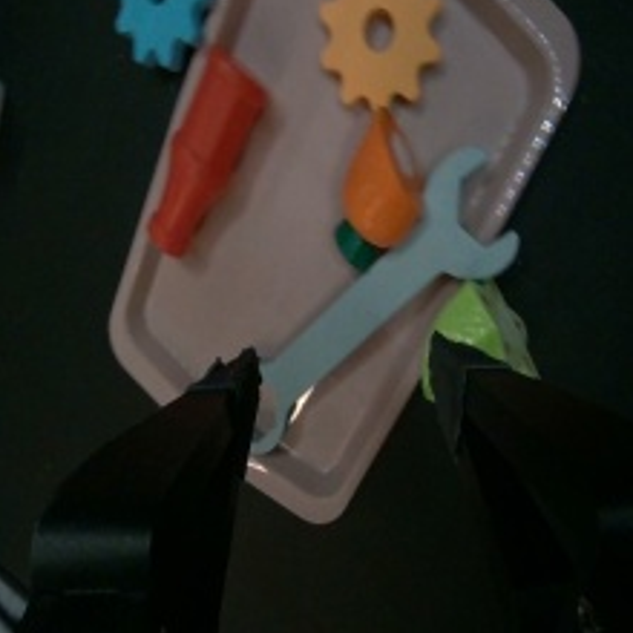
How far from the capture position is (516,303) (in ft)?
0.82

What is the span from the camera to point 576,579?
2.97 inches

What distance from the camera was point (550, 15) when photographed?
217 mm

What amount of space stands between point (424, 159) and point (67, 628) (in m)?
0.23

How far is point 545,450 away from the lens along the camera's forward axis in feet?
0.27

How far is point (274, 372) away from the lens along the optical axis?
28.2cm

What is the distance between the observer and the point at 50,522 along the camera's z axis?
0.235 feet

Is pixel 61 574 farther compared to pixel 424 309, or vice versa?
pixel 424 309

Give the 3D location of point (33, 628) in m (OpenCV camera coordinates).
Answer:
(-0.043, 0.035, 0.068)

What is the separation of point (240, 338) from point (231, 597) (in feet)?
0.50

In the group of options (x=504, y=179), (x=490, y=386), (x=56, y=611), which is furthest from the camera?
(x=504, y=179)

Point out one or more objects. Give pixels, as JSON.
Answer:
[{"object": "blue wrench", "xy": [398, 294]}, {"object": "pink tray", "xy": [542, 116]}, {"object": "orange gear", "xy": [386, 24]}]

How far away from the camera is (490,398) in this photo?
102mm

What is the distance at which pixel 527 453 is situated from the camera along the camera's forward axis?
8.8cm

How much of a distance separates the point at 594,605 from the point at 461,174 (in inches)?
7.49

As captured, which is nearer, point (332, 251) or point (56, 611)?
point (56, 611)

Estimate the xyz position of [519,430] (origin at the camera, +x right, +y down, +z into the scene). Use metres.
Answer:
(0.041, 0.017, 0.090)

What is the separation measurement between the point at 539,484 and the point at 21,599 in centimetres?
45.2
